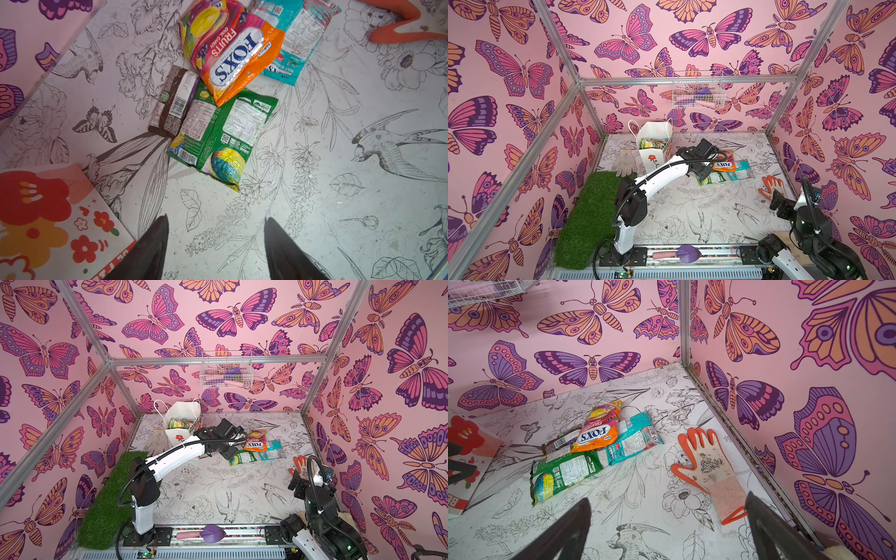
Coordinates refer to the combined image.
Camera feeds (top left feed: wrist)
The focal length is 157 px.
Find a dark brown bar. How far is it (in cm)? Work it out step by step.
Position in the image: (169, 100)
Opposite edges: (160, 135), (187, 70)
Size in pixels = √((187 − 160)² + (135 − 70)²) = 70 px
Actual size ≈ 11.8 cm
Depth = focal length × actual size ÷ size in pixels = 157 × 11.8 ÷ 70 = 26.5 cm
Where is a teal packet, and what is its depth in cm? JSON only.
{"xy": [298, 36], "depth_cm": 25.1}
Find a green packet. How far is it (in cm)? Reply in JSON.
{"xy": [218, 135], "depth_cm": 24.6}
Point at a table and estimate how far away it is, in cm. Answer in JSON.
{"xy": [327, 218], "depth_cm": 24.5}
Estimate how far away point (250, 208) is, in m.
0.260
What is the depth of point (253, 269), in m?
0.251
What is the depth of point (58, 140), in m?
0.310
